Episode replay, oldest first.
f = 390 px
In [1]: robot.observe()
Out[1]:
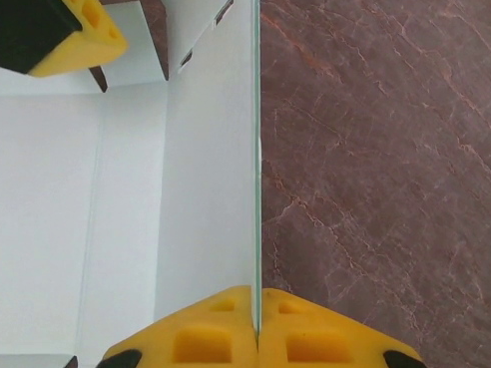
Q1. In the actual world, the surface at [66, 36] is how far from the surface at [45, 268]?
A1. about 12.2 centimetres

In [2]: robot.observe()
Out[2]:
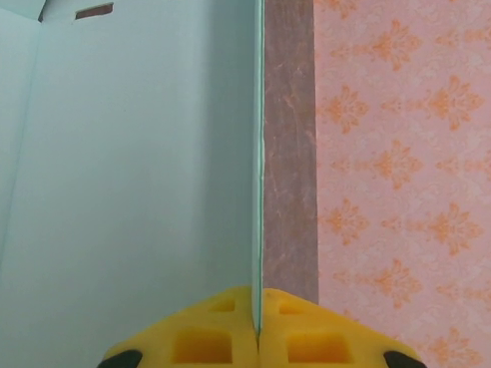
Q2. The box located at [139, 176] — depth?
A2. about 17.1 centimetres

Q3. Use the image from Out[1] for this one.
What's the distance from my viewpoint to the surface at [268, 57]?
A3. about 30.3 centimetres

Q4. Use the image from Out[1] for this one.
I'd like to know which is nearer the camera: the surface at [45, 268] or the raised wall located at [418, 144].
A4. the surface at [45, 268]

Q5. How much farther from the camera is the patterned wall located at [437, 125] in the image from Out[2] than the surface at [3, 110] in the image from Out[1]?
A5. 20.4 centimetres

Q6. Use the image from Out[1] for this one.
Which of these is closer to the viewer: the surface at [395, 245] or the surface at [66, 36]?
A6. the surface at [66, 36]

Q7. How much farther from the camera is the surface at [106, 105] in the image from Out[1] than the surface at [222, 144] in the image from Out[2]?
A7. 8.5 centimetres

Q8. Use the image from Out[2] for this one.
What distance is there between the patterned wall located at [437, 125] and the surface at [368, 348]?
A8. about 42.7 centimetres

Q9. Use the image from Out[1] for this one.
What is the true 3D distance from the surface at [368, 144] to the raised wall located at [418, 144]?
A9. about 4.6 centimetres

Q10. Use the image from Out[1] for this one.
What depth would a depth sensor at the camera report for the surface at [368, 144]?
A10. about 30.6 centimetres

